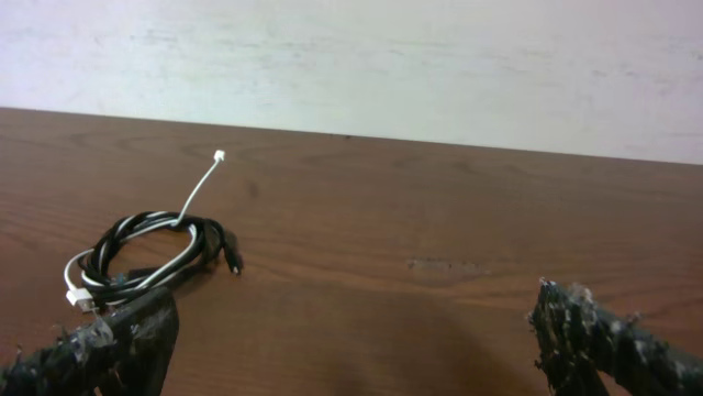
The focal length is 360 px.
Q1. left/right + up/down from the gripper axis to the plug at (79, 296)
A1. 21.3 cm left, 11.6 cm down

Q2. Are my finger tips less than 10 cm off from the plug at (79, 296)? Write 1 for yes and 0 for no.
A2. 0

